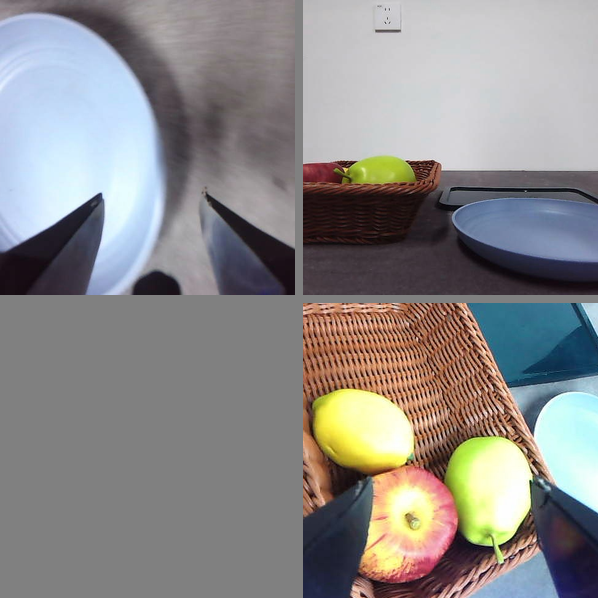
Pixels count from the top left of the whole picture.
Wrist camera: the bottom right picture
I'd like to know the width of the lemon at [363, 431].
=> Probably around 0.070 meters.
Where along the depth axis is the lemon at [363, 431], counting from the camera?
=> That's 0.252 meters.
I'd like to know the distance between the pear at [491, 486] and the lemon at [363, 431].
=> Just about 0.096 meters.
